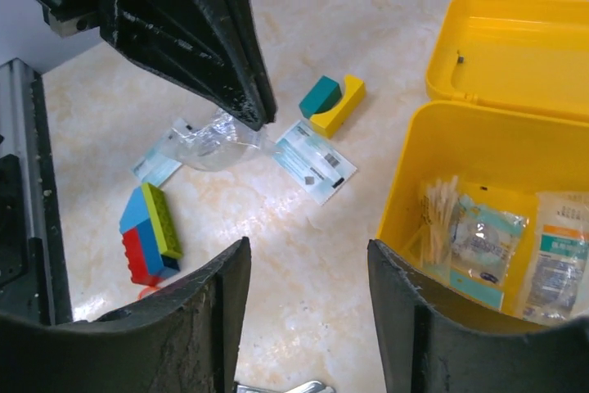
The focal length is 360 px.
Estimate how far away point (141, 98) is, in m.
0.518
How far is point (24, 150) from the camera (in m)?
0.530
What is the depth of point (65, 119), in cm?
53.7
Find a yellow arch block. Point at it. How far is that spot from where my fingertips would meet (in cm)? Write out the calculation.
Where the fingertips would meet: pixel (309, 247), depth ≈ 14.9 cm
Yellow arch block: pixel (326, 122), depth ≈ 40.5 cm
Forward = object depth − fingertip depth = 40.5 − 14.9 = 25.6 cm
Right of the fingertips ≈ 1.3 cm
Down from the fingertips ≈ -10.8 cm
Straight-line distance = √(forward² + right² + down²) = √(25.6² + 1.3² + (-10.8)²) = 27.8 cm
